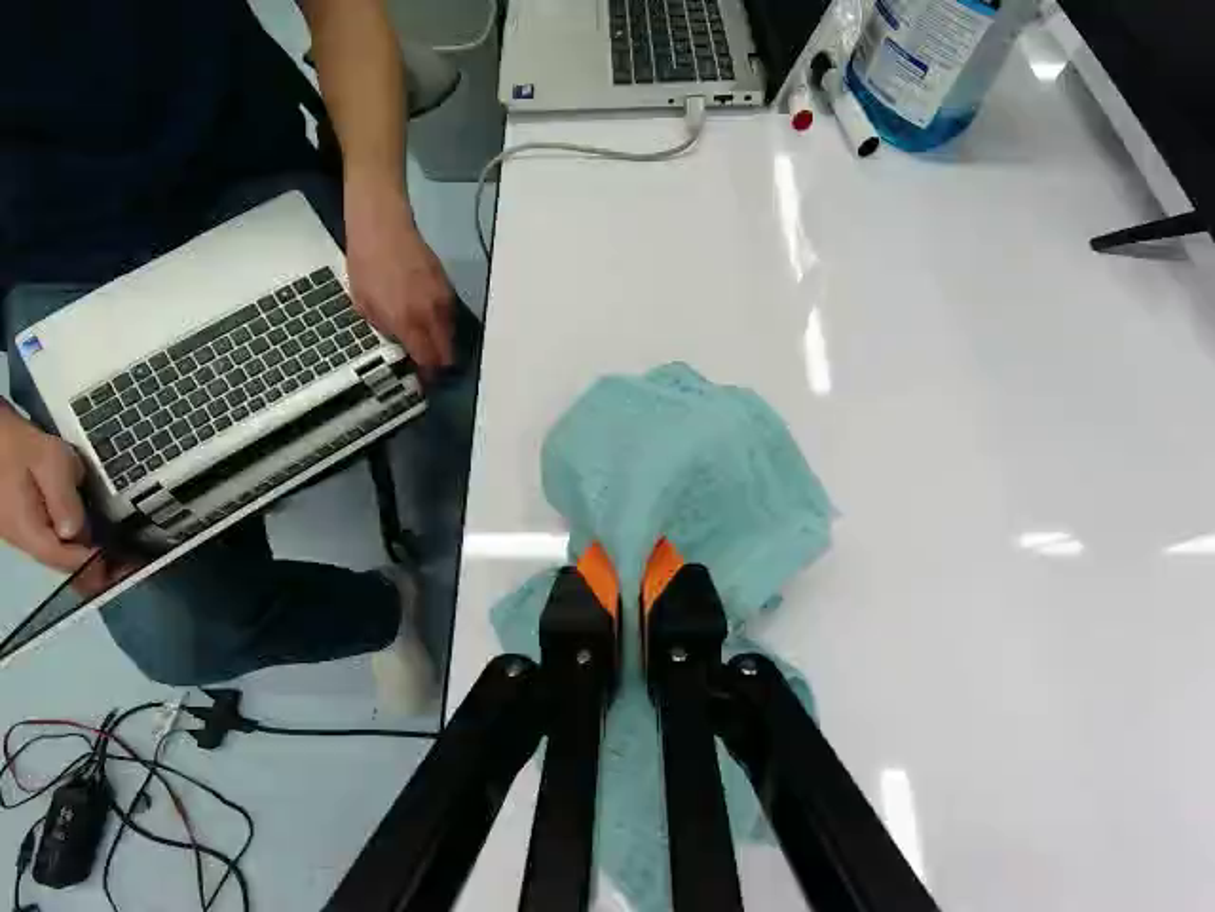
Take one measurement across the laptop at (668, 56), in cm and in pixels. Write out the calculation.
Actual size ≈ 24.9 cm
Opposite edges: (504, 56), (800, 56)
Size in the image = 800 − 504 = 296 px
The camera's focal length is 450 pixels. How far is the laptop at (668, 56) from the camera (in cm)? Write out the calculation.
Distance from the camera = focal length × actual size / size in the image = 450 × 24.9 / 296 = 37.9 cm
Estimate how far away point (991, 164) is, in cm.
36.0
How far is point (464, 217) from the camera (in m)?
1.35
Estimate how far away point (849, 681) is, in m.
0.23
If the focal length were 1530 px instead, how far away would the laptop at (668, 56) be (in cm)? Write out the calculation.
Distance from the camera = focal length × actual size / size in the image = 1530 × 24.9 / 296 = 128.7 cm
